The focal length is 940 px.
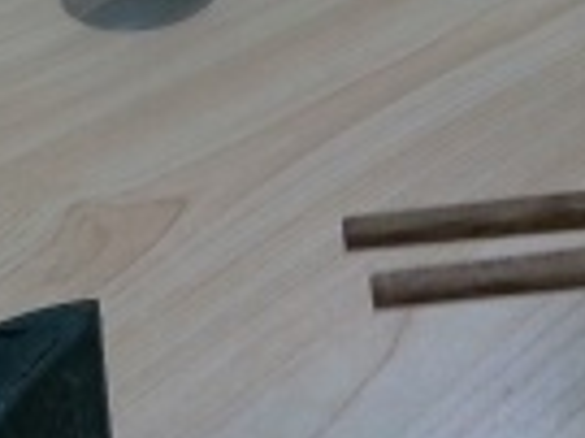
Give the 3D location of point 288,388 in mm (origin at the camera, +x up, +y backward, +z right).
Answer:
(-35, -193, -1)

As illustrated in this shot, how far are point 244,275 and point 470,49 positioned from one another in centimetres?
10.2

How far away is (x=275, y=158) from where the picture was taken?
243mm

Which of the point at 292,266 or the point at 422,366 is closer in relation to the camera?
the point at 422,366

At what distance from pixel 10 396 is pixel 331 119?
0.18m

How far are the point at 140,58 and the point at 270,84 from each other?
0.04 metres

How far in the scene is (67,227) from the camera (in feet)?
0.76

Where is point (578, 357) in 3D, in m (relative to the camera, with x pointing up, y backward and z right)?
(-0.029, -0.194, 0.061)

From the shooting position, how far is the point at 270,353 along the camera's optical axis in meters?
0.20

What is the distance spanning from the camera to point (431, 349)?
19.8 cm

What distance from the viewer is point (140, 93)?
0.27 meters

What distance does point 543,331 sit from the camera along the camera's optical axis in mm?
199

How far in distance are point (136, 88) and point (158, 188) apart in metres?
0.04

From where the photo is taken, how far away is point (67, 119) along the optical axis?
0.851ft

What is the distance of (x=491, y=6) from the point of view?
0.28 metres

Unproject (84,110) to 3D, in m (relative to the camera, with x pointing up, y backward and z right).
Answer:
(0.029, -0.262, -0.056)

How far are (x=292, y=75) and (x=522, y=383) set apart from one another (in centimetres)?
11.6

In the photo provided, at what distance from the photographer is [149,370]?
19.9cm

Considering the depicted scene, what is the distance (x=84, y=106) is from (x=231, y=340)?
9.3 cm
